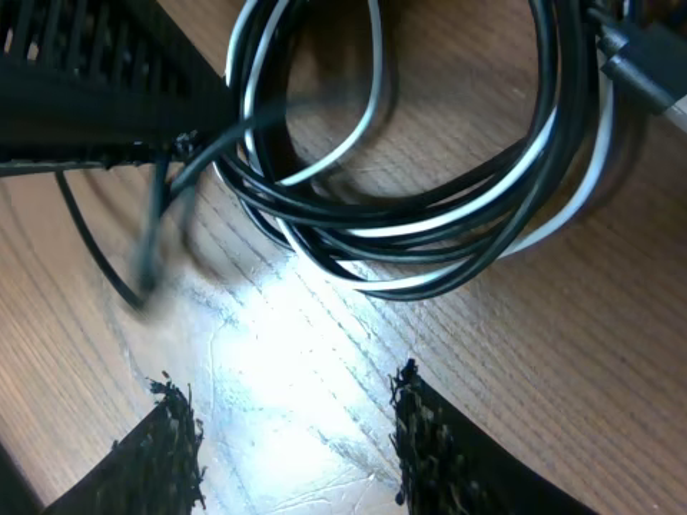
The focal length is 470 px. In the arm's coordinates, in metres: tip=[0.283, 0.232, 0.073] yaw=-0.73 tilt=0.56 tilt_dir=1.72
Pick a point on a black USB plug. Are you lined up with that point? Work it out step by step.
Black USB plug: at (653, 65)
Where the gripper would land: (383, 333)
Error right in the image ≈ 0.070 m
Error up in the image ≈ 0.080 m
Image right, in the arm's axes = (cos(yaw), sin(yaw)) = (cos(-0.73), sin(-0.73)) = (0.745, -0.667)
Image up, in the arm's axes = (-sin(yaw), cos(yaw)) = (0.667, 0.745)
Move = error right · image right + error up · image up = 0.070 · (0.745, -0.667) + 0.080 · (0.667, 0.745) = (0.106, 0.013) m
Goal = tip + move = (0.283, 0.232) + (0.106, 0.013) = (0.389, 0.245) m
Length of the move = √(0.106² + 0.013²) = 0.107 m
Lined up (within 0.02 m)? 0.107 ≥ 0.02, so no
